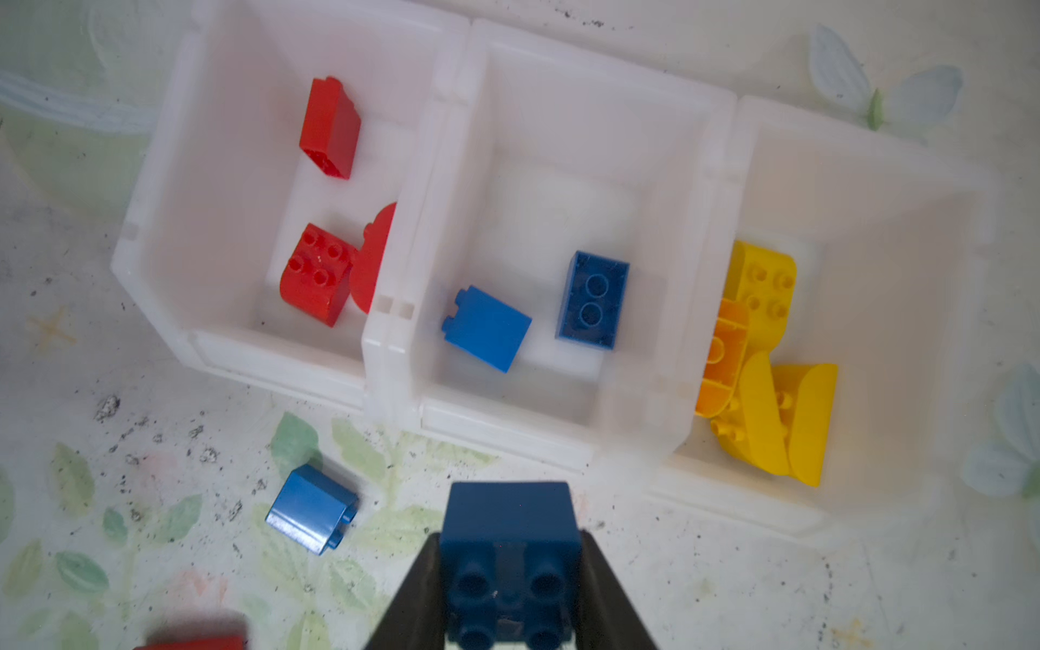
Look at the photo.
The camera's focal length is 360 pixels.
* **the small blue brick @ column 485, row 328 est. width (centimetres):** 4
